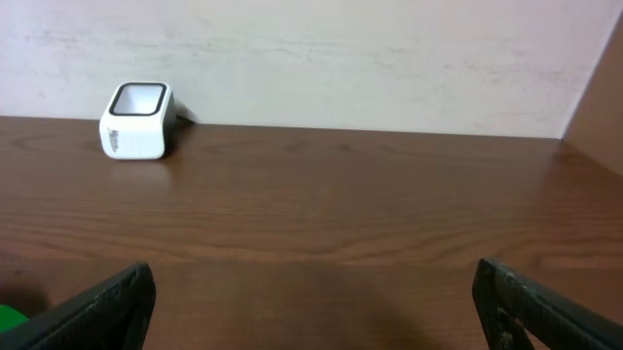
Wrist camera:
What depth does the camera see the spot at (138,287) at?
Roughly 9.1 centimetres.
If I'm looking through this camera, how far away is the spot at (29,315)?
Roughly 25.4 centimetres.
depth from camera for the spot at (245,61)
Roughly 54.8 centimetres.
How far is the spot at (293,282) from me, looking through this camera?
Roughly 29.9 centimetres.
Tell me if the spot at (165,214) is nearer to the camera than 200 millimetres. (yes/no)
No.
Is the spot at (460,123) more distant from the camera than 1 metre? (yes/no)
No.
